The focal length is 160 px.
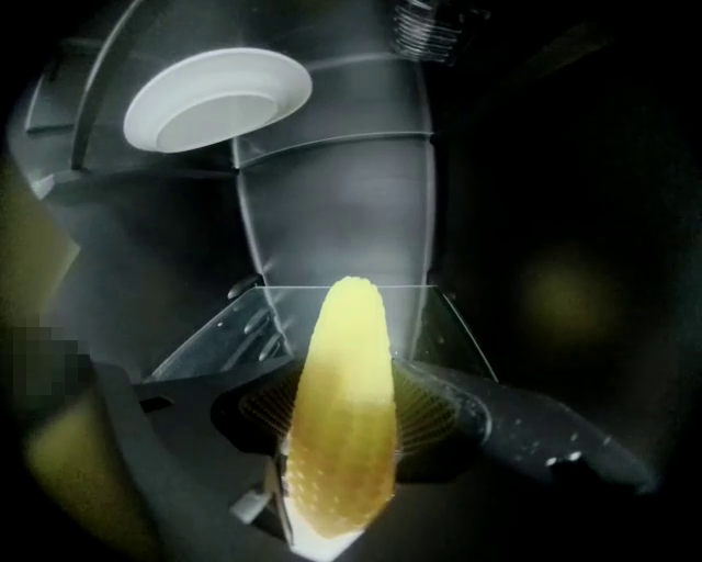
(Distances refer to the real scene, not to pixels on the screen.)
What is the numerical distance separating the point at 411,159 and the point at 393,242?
0.116 meters

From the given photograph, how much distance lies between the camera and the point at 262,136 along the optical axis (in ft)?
0.626

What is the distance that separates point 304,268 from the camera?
27.4 centimetres

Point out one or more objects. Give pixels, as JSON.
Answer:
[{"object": "corn", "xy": [342, 429]}, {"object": "glass shelf", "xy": [450, 330]}, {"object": "white plate", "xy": [214, 100]}]

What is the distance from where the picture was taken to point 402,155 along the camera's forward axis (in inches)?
7.17

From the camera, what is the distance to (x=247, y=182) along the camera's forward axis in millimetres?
222

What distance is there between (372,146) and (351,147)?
0.091 ft

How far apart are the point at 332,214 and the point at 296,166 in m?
0.090

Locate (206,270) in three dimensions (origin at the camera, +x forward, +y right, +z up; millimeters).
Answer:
(183, -197, 11)

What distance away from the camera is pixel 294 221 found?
0.794 ft

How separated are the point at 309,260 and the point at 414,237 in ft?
0.546

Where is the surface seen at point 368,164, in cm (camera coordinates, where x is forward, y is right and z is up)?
(19.3, 2.2, 15.2)

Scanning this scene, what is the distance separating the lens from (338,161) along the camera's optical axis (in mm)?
197

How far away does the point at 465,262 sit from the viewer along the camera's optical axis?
0.156 metres

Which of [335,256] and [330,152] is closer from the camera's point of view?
[330,152]

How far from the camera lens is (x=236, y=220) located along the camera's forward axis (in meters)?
0.230
